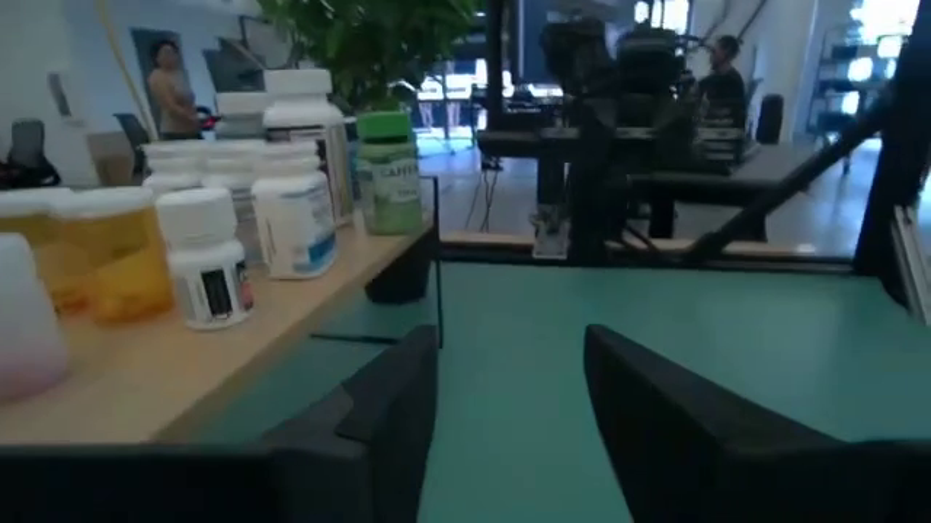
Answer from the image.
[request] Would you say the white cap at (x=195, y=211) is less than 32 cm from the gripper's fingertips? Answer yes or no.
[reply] yes
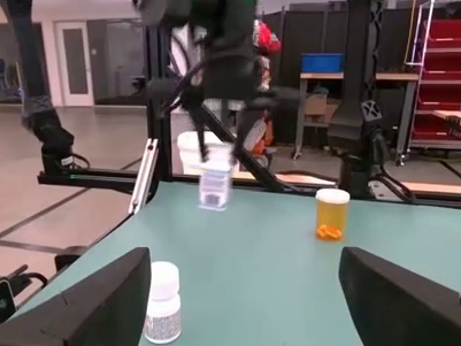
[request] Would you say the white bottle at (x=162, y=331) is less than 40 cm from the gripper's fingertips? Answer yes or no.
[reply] yes
